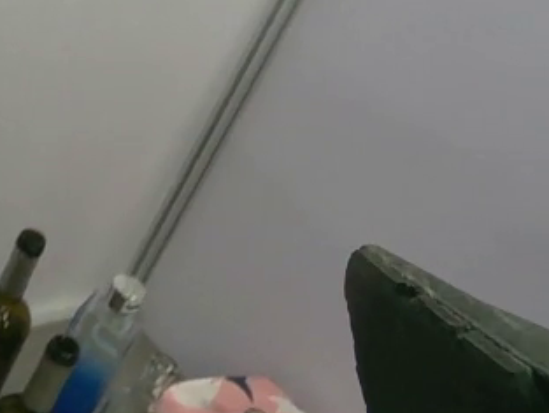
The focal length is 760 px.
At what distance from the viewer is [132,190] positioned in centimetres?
107.5

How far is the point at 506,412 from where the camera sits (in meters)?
0.09

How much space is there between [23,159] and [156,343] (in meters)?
0.45

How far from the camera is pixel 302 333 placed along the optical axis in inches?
42.05

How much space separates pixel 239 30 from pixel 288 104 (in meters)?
0.12

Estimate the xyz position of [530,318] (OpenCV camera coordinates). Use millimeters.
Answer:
(273, 121, 910)

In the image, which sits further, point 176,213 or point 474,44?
point 176,213

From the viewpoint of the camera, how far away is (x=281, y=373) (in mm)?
1091

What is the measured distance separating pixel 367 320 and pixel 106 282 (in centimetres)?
108.5

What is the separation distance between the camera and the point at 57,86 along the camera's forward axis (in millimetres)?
838

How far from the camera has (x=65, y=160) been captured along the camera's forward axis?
0.93 m

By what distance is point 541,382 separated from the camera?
0.09 metres

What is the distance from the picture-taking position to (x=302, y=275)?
1.06m

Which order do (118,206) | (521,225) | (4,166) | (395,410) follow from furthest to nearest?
(118,206), (521,225), (4,166), (395,410)

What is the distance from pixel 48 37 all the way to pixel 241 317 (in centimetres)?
51.7

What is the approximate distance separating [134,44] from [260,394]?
487 mm

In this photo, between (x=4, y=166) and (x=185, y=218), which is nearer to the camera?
(x=4, y=166)

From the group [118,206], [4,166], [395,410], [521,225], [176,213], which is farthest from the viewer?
[176,213]

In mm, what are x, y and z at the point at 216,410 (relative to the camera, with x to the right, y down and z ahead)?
(-79, 261, 996)

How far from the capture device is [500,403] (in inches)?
3.64

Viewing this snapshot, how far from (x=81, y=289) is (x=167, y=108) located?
0.33 metres

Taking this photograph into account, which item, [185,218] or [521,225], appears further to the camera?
[185,218]

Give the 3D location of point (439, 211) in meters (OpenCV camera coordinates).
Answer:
(0.189, 0.004, 0.956)
